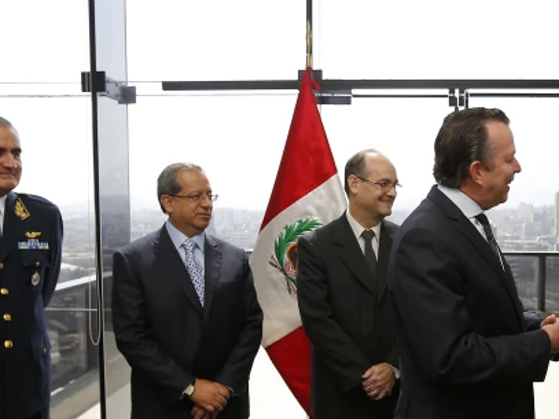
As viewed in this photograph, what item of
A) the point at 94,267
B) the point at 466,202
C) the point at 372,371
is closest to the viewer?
the point at 466,202

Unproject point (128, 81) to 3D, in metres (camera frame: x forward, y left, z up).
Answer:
(3.34, 0.72, 0.62)

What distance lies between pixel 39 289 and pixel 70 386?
1.24m

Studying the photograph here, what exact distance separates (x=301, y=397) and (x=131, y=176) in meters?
1.39

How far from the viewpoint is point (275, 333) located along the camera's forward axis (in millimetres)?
2828

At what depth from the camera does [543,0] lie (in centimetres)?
305

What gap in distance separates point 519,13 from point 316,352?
1927 millimetres

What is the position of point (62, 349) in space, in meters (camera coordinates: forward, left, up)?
(3.48, 1.09, -0.72)

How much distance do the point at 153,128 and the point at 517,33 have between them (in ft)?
6.02

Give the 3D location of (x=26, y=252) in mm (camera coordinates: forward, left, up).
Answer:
(2360, 849, -149)

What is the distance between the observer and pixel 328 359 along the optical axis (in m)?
2.24

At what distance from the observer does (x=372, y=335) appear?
227 centimetres

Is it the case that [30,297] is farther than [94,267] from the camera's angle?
No

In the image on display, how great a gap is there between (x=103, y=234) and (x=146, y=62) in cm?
87

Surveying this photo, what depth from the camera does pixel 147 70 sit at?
334 centimetres

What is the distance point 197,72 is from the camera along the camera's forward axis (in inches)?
129

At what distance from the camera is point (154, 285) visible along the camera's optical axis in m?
2.33

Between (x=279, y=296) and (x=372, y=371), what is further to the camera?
(x=279, y=296)

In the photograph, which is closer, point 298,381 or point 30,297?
point 30,297

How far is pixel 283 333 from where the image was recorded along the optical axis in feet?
9.27

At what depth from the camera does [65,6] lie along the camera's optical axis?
133 inches

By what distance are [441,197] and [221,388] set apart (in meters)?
1.12

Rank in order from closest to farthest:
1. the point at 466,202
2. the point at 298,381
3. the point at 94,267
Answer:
1. the point at 466,202
2. the point at 298,381
3. the point at 94,267
